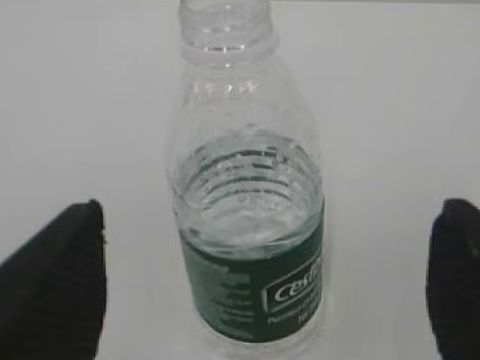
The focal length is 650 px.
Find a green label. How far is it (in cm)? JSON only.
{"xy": [259, 299], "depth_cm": 26.0}
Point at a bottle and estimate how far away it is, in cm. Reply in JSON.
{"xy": [242, 150], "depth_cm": 23.8}
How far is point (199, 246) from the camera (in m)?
0.252
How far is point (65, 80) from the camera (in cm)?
47.4
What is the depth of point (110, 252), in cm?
35.4
